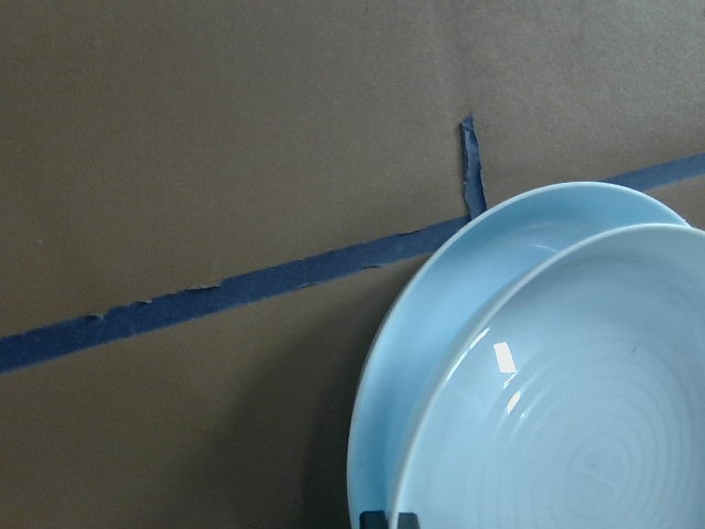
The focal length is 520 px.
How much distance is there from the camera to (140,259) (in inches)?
6.09

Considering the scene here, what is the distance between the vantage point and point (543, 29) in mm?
199

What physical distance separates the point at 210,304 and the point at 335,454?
0.068 meters

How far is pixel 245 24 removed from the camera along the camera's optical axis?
0.161 metres

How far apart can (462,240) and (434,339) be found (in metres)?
0.037

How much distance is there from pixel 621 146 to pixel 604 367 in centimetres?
9.5

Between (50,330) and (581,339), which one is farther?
(581,339)

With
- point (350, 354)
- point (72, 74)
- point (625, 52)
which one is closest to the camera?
point (72, 74)

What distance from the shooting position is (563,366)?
0.600ft

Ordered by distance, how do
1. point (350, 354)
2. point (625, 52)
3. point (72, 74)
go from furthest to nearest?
1. point (625, 52)
2. point (350, 354)
3. point (72, 74)

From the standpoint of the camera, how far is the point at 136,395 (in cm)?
15.7

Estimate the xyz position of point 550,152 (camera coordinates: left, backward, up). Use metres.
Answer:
(-0.078, -0.204, 0.048)

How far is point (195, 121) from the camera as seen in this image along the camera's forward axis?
158mm

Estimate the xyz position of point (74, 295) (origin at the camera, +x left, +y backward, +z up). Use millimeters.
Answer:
(80, -149, -6)

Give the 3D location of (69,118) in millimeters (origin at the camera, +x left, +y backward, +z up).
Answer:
(79, -146, 44)

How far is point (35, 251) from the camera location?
14.5cm

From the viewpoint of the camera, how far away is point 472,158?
0.192 m

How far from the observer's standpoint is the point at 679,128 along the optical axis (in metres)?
0.227

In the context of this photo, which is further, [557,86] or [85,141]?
[557,86]

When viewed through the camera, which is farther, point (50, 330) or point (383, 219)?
point (383, 219)

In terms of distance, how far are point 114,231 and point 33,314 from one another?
32 mm

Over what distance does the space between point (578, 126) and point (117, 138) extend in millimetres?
171

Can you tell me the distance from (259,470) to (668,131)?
217 millimetres
